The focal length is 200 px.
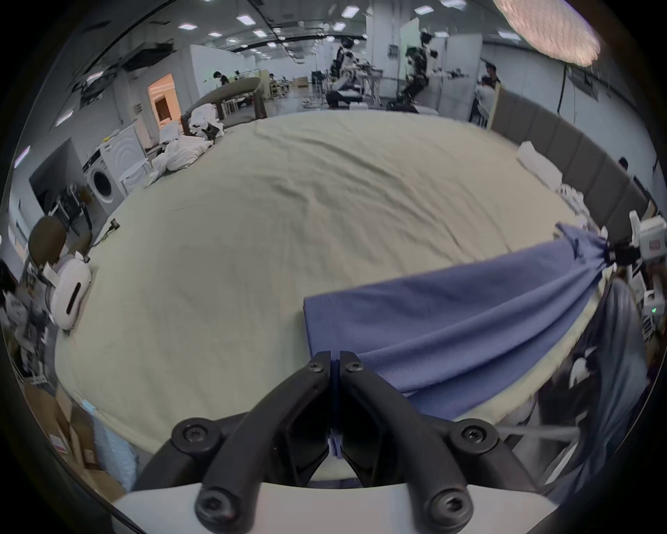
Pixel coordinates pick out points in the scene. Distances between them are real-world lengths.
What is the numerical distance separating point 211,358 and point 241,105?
289.30 inches

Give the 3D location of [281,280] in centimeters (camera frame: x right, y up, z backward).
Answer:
(-5.5, -1.3, -19.9)

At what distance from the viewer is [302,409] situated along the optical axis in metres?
0.065

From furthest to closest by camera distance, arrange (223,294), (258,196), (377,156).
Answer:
(377,156)
(258,196)
(223,294)

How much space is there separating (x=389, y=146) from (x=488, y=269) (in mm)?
392

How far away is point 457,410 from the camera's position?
0.116 metres

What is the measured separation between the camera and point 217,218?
0.270 metres

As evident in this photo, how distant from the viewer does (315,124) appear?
0.572 metres

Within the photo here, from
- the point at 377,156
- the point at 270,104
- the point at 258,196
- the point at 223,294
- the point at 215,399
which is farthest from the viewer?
the point at 270,104

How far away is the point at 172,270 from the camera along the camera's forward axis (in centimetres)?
21.3

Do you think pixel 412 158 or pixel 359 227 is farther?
pixel 412 158

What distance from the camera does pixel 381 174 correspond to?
32.3 centimetres

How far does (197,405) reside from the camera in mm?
121

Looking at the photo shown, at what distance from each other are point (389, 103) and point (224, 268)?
310.4 cm

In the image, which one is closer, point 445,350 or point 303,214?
point 445,350

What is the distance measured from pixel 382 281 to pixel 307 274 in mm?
76

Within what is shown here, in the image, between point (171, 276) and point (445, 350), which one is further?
point (171, 276)

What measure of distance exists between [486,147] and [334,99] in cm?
367.5

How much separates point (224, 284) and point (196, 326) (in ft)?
0.186

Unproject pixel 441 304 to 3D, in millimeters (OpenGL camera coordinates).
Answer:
(100, -35, -165)

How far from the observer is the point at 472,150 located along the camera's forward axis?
473mm

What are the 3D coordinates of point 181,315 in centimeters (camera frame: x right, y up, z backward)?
(-17.2, -5.4, -17.4)

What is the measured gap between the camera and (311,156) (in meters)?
0.382
